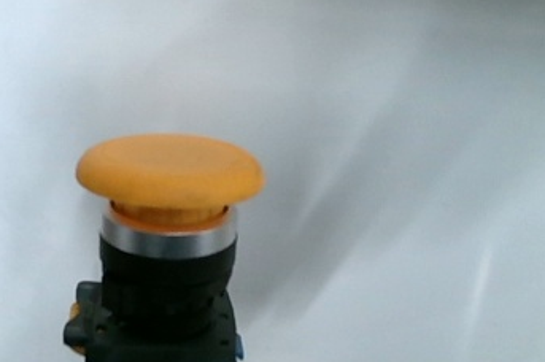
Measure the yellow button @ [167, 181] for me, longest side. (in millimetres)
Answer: 41 millimetres
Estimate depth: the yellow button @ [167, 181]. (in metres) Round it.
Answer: 0.13 metres
